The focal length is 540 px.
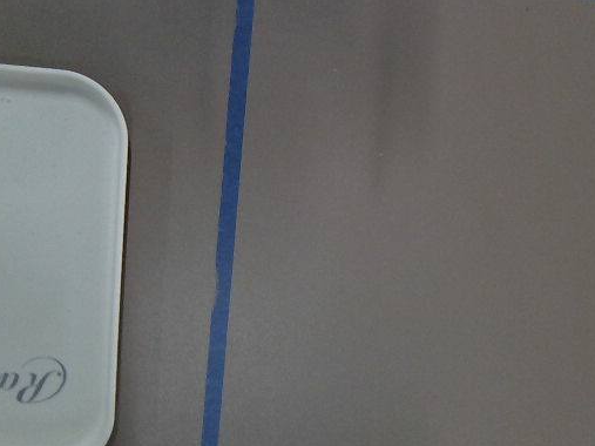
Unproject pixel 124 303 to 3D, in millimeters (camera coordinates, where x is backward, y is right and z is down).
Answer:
(-311, -99, 46)

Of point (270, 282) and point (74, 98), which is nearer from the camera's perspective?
point (74, 98)

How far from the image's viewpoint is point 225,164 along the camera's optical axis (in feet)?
1.00

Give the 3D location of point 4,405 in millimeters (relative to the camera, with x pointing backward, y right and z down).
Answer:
(-309, -167, 104)

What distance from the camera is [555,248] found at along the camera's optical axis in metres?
0.34

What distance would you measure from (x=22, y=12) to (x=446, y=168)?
0.25 meters

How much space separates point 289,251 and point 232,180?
0.05 m

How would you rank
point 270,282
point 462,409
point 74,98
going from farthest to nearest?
point 462,409
point 270,282
point 74,98

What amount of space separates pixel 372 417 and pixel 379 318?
0.210 ft

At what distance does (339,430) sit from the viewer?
343 mm

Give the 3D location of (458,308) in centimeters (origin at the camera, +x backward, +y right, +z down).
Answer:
(-34.0, 10.0, 5.3)

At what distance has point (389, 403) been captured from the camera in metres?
0.34

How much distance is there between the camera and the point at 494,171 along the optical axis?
32.8 cm

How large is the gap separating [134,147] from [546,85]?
244 millimetres

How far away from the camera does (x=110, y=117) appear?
0.29 metres

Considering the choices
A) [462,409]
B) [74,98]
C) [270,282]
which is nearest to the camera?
[74,98]

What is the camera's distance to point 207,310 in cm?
31.9

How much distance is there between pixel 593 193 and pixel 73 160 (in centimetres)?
31.0

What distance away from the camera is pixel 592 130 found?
0.33 meters

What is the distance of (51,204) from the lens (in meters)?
0.29

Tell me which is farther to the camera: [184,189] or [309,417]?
[309,417]

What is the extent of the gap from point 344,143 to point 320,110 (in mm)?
23
